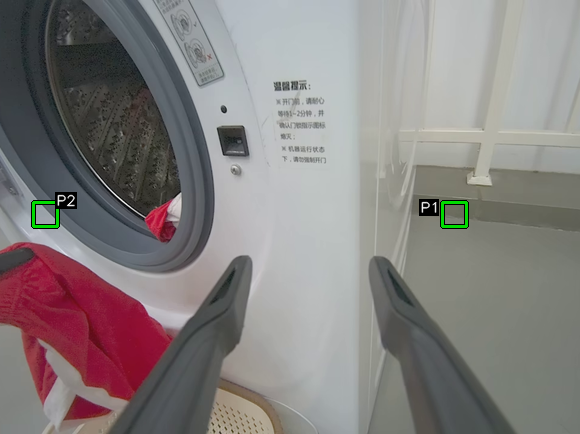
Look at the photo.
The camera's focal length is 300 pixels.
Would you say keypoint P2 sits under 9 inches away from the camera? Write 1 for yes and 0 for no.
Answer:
0
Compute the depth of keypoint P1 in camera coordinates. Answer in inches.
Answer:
34.2 inches.
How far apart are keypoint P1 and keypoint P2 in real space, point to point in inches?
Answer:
37.8 inches.
